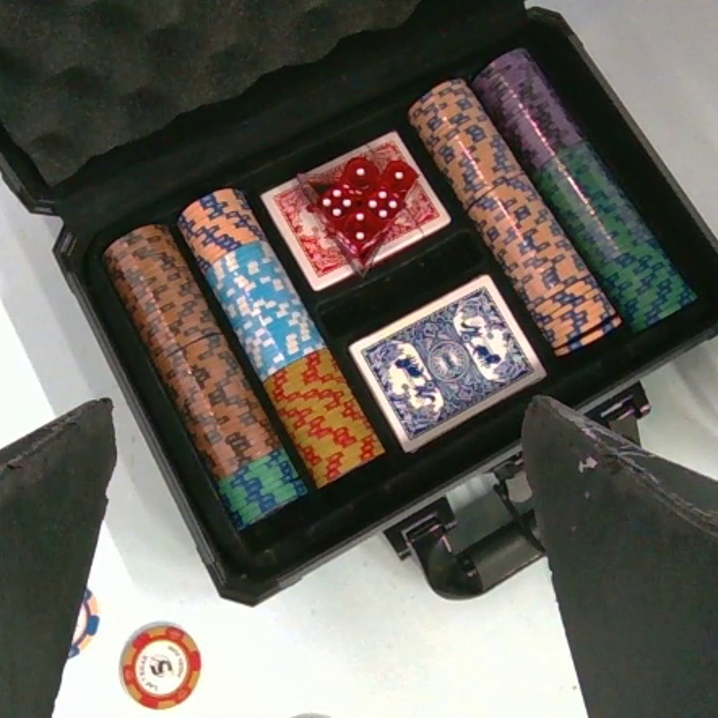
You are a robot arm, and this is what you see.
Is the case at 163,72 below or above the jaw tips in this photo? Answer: In the photo, the case at 163,72 is above the jaw tips.
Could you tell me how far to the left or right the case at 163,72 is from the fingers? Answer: In the left-right direction, the case at 163,72 is displaced from the claw by 8 cm to the left.
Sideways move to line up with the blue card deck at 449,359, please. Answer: The left/right gap between the gripper fingers and the blue card deck at 449,359 measures 7 cm to the right.
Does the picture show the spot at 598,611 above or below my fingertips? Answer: In the picture, the spot at 598,611 is below the fingertips.
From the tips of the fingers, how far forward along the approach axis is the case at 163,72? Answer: The approach depth from the fingertips to the case at 163,72 is about 23 cm.
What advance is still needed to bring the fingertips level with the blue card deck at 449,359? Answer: In the gripper's forward direction, the gap from the tips to the blue card deck at 449,359 measures 15 cm.
